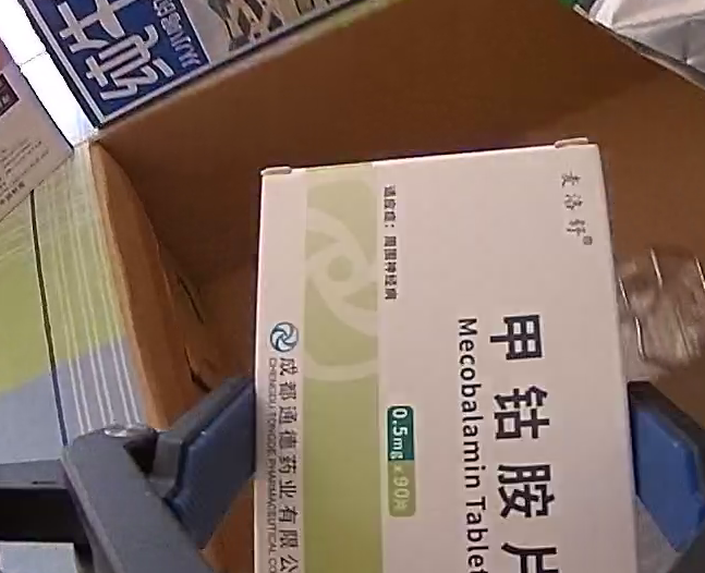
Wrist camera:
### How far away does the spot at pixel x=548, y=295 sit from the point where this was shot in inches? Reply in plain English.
Approximately 5.6 in.

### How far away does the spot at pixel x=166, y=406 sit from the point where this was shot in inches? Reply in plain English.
Approximately 10.6 in.

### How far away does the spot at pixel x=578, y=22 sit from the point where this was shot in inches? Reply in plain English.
Approximately 15.3 in.

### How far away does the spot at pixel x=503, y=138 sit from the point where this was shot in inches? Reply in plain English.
Approximately 16.9 in.

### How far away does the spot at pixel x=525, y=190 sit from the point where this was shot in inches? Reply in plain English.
Approximately 5.8 in.

